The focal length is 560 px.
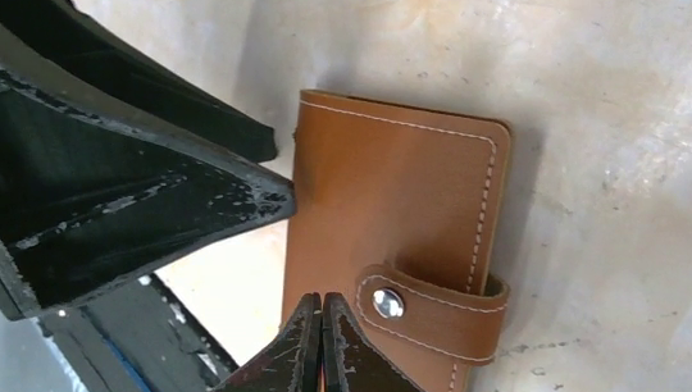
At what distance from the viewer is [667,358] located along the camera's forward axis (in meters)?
0.133

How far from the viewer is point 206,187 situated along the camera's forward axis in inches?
6.40

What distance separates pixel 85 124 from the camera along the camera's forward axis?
14.2cm

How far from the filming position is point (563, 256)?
0.146 m

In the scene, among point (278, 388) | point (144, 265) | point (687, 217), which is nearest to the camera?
point (278, 388)

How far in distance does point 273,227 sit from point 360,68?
0.242 ft

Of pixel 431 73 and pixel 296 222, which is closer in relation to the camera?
pixel 431 73

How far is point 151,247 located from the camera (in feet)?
0.540

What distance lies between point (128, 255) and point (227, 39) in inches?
4.02

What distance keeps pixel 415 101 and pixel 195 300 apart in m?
0.153

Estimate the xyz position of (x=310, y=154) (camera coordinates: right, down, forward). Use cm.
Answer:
(-1.1, -1.3, 17.9)

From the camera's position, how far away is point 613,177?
5.37 inches

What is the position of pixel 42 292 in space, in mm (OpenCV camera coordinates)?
(-84, 27, 149)

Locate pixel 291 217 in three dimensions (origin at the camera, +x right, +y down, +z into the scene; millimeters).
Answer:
(-19, 7, 190)

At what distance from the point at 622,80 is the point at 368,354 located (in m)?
0.090

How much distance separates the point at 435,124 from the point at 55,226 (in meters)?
0.104

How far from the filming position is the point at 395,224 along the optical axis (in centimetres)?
16.0

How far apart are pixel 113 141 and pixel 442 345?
0.104 m

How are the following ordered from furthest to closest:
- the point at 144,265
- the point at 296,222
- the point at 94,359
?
the point at 94,359, the point at 296,222, the point at 144,265

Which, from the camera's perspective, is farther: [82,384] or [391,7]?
[82,384]

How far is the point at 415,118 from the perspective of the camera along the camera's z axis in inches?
5.89

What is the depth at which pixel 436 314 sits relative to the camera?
0.148 m

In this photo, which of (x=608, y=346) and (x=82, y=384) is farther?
(x=82, y=384)
